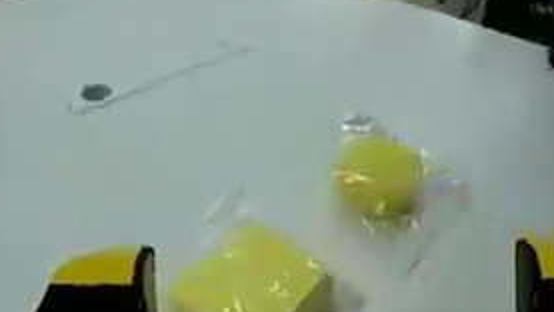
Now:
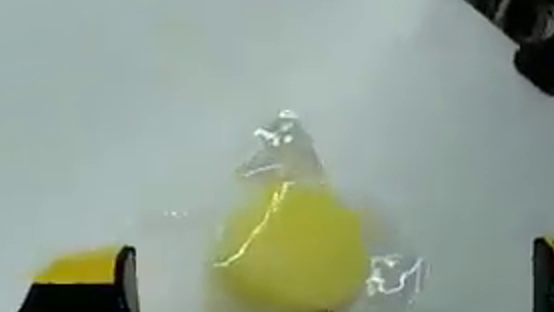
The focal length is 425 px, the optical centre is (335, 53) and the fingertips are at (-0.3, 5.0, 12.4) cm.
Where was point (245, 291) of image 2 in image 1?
[348, 197]
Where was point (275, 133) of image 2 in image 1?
[359, 125]
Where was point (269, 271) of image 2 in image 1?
[361, 185]
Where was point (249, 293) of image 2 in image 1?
[351, 197]
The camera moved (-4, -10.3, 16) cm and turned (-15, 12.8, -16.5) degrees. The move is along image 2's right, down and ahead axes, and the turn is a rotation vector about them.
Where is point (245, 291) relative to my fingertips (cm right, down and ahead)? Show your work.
Match in image 1: (348, 197)
Lens distortion: too large to triangulate
Depth by eye ≈ 17.2 cm
Right of the camera ≈ -4.2 cm
Down from the camera ≈ 11.0 cm
Offset = (right, down, depth) − fingertips = (-4.2, 11.0, 17.2) − (-0.3, 5.0, 12.4) = (-3.9, 6.0, 4.8) cm
Between the fingers? no
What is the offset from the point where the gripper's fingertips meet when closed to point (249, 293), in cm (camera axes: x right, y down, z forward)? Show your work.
Match in image 1: (351, 197)
Lens distortion: too large to triangulate
Depth by eye ≈ 17.2 cm
Right of the camera ≈ -4.0 cm
Down from the camera ≈ 11.1 cm
Offset = (right, down, depth) − fingertips = (-4.0, 11.1, 17.2) − (-0.3, 5.0, 12.4) = (-3.7, 6.1, 4.8) cm
Between the fingers? no
